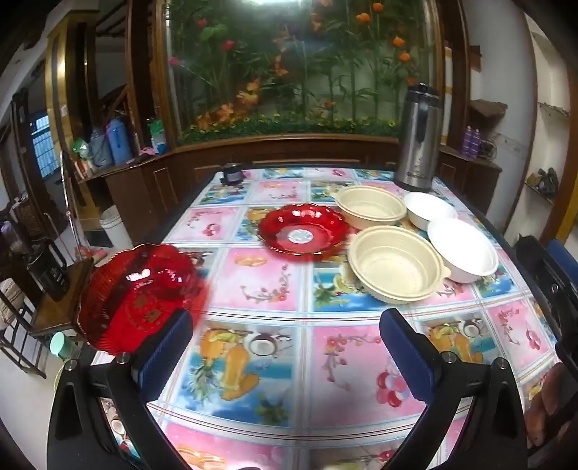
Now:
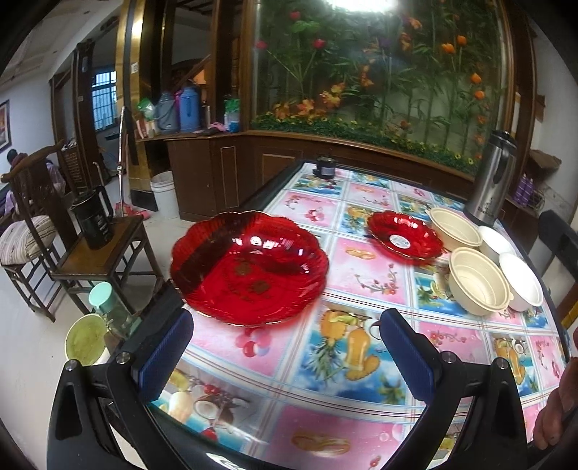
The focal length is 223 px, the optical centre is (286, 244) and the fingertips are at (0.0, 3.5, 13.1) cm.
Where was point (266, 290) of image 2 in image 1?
[157, 318]
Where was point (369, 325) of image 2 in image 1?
[249, 341]
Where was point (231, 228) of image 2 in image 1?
[125, 266]
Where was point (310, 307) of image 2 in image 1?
[192, 329]
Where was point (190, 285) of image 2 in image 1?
[100, 325]
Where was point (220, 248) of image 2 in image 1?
[119, 286]
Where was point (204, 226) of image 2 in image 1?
[103, 270]
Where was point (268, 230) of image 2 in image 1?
[153, 260]
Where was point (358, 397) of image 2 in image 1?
[234, 417]
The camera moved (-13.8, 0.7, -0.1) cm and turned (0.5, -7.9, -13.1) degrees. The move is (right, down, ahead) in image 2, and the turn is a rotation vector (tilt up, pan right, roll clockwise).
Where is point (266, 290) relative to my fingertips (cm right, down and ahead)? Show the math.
In image 1: (157, 318)
Lens distortion: too large to triangulate
Estimated depth: about 28.9 cm
Right of the camera = (x - centre x) * depth / focal length = (266 - 286) * 28.9 / 223 = -2.6 cm
Down from the camera = (y - centre y) * depth / focal length = (290 - 244) * 28.9 / 223 = 6.0 cm
Offset = (right, down, depth) - fingertips = (-2.6, 6.0, 28.9) - (0.0, 3.5, 13.1) = (-2.6, 2.5, 15.8) cm
Would closing now pinch that exact spot? no
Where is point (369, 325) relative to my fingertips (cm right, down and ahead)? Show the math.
In image 1: (249, 341)
Lens distortion: too large to triangulate
Estimated depth: about 24.9 cm
Right of the camera: about 10.3 cm
Down from the camera: about 10.0 cm
Offset = (right, down, depth) - fingertips = (10.3, 10.0, 24.9) - (0.0, 3.5, 13.1) = (10.3, 6.5, 11.8) cm
Would closing now pinch that exact spot? no
